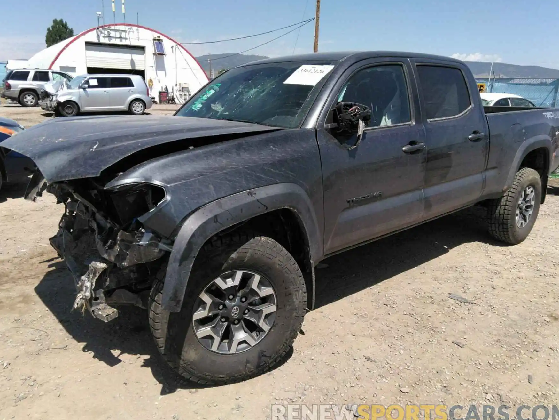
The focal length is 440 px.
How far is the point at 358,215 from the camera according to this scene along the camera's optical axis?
3241mm

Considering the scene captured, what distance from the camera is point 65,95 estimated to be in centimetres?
1884

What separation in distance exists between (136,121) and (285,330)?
182 centimetres

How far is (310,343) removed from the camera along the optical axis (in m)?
3.20

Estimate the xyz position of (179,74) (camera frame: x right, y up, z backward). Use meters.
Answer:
(-7.55, 10.20, -33.29)

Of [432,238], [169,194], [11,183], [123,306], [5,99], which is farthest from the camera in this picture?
[5,99]

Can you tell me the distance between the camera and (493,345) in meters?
3.22

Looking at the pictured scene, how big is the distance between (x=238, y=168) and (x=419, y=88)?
6.61 feet

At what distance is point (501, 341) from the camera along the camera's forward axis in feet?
10.8

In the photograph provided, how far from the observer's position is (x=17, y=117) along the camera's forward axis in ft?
62.4

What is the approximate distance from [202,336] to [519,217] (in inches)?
161

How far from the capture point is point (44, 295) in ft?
12.2

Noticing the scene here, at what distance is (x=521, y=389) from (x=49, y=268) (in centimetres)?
402

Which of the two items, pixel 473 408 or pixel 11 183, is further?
pixel 11 183

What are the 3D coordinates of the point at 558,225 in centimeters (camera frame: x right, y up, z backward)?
(374, -21, -593)

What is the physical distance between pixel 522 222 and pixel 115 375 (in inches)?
180

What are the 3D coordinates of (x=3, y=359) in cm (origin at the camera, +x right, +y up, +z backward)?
(-182, -98, -292)

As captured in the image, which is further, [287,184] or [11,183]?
[11,183]

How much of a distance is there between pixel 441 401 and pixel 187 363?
1534mm

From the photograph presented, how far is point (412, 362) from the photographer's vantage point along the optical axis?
3011 mm

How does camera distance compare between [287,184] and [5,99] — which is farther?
[5,99]

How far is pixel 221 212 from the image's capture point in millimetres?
2378

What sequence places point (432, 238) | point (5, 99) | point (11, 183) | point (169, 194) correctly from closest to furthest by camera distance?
point (169, 194)
point (432, 238)
point (11, 183)
point (5, 99)
